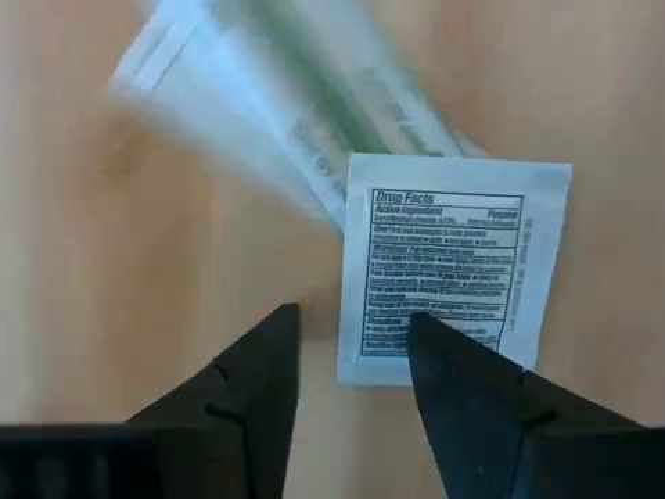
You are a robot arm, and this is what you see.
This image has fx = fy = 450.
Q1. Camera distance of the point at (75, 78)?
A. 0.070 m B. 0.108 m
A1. A

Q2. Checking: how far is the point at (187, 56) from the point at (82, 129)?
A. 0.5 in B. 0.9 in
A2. B

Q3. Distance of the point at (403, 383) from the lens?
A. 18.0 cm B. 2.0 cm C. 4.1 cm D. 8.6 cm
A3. D

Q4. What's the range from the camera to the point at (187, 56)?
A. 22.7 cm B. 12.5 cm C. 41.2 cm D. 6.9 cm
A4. D

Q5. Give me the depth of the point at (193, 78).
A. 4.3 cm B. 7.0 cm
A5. B

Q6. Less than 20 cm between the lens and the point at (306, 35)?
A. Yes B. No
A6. A

